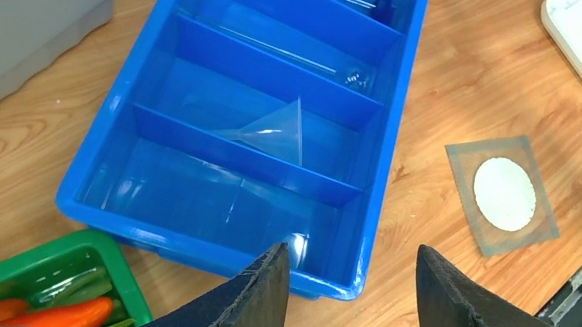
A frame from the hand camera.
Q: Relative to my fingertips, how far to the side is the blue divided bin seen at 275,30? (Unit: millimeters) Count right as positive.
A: -78
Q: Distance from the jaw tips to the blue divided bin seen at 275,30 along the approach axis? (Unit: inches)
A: 12.4
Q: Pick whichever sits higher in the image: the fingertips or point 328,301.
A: the fingertips
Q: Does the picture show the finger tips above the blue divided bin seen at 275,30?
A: no
